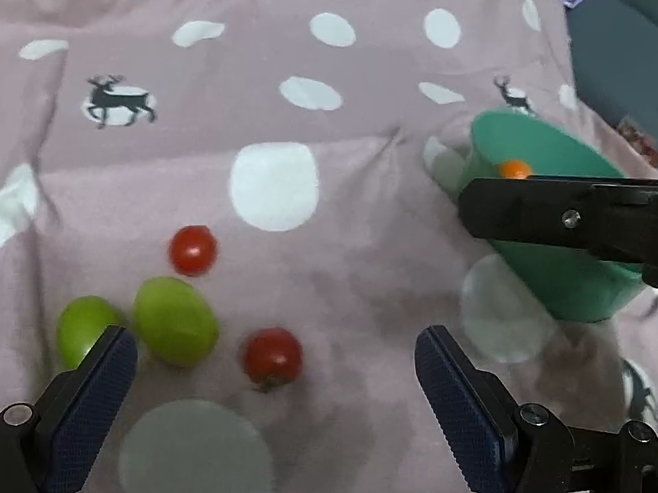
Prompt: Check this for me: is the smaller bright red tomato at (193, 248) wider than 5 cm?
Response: No

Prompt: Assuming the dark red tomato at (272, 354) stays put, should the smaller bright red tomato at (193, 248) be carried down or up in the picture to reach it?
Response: Down

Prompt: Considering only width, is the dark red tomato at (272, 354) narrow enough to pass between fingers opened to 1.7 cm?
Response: No

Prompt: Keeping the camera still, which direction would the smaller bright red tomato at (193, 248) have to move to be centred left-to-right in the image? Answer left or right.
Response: Right

